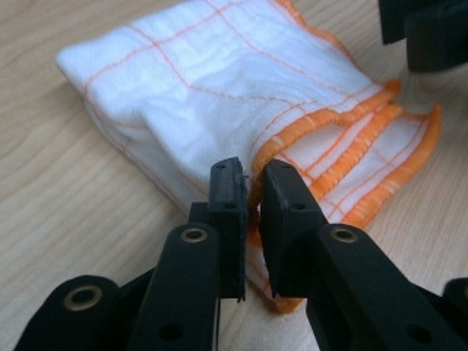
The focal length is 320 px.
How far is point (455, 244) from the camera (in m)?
0.14
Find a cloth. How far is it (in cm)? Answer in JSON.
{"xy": [215, 82], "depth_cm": 14.3}
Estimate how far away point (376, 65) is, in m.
0.21
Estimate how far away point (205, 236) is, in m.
0.07
